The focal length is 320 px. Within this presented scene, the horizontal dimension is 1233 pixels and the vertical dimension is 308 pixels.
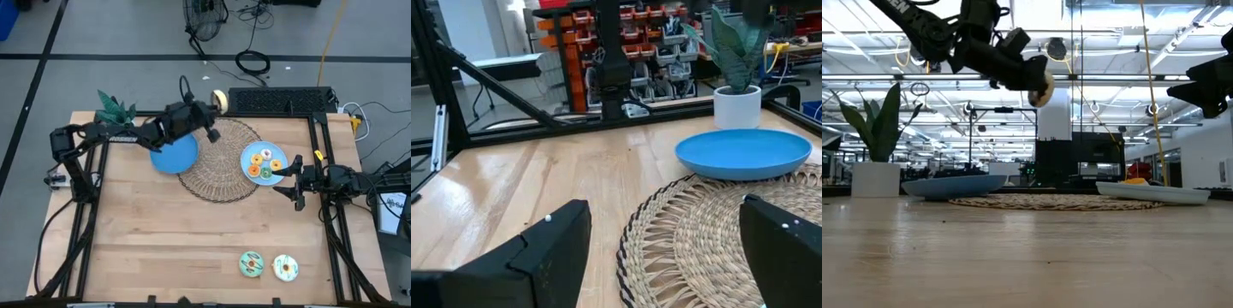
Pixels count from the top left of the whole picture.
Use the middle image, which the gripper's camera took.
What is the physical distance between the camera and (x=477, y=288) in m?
0.042

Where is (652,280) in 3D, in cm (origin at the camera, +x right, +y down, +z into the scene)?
(3.4, 11.9, 29.6)

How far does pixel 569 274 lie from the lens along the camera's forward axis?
80 mm

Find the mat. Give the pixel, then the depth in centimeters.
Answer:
(716, 232), 34.6 centimeters

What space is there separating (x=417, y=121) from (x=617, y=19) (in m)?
3.640

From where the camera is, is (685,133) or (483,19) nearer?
(685,133)

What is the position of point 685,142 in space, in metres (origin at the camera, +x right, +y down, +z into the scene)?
(0.116, -0.019, 0.529)

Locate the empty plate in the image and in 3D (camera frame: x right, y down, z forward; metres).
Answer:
(744, 153), at (0.206, -0.001, 0.501)

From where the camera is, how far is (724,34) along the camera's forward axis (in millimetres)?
563

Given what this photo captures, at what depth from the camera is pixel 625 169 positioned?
0.540 meters

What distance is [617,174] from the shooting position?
0.524 metres

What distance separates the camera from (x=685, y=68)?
228.1 centimetres

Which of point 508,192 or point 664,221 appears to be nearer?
point 664,221

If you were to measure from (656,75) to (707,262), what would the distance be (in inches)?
85.75

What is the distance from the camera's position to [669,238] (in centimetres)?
35.0

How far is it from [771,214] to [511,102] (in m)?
0.709

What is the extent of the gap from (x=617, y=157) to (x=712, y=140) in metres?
0.175

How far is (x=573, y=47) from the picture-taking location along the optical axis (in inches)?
99.40

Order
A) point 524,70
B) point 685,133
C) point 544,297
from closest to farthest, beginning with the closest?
point 544,297 < point 685,133 < point 524,70
